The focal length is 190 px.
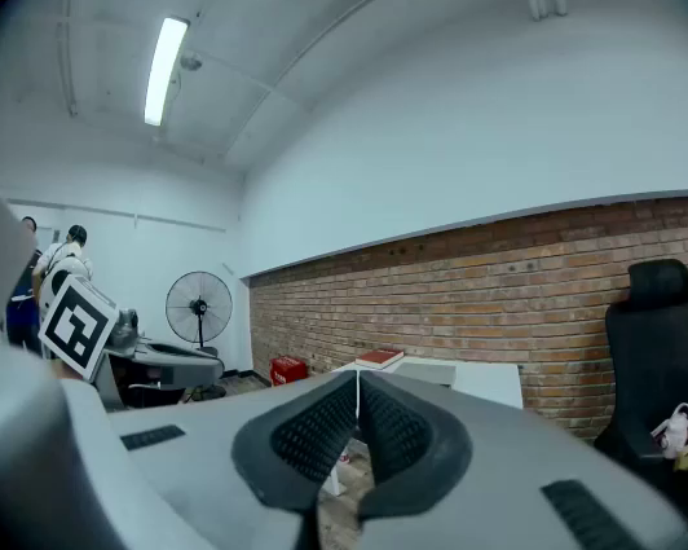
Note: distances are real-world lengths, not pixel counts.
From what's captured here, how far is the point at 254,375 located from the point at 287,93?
334.1cm

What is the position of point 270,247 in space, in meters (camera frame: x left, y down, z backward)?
(0.726, -0.264, -1.886)

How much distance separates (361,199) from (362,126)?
1.885ft

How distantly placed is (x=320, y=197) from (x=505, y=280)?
4.220 ft

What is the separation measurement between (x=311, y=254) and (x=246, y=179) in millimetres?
2223

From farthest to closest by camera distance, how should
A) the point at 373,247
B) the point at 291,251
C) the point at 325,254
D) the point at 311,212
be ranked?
the point at 291,251 > the point at 311,212 > the point at 325,254 > the point at 373,247

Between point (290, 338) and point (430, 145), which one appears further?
point (290, 338)

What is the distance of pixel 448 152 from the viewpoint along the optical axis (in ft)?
2.507

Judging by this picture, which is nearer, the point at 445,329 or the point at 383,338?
the point at 445,329

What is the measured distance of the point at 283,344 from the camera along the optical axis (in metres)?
1.898

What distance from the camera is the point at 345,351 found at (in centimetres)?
132.9

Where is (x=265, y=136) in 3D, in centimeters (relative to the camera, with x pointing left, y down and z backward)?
(101.0, -170.6, -206.2)

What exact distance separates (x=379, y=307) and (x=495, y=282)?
2.156 ft

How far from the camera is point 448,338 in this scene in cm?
87.5

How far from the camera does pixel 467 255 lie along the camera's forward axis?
0.831 meters

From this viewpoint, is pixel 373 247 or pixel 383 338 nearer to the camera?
pixel 383 338

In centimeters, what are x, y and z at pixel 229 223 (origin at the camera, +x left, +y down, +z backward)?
(165.3, -72.5, -258.0)

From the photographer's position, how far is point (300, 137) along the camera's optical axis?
66.61 inches

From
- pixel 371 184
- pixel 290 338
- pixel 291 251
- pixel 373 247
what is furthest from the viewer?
pixel 290 338

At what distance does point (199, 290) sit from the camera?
6.121 feet

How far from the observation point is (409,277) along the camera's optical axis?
3.417ft

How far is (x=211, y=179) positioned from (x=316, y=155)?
1.985m

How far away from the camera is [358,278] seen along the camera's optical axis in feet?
4.225
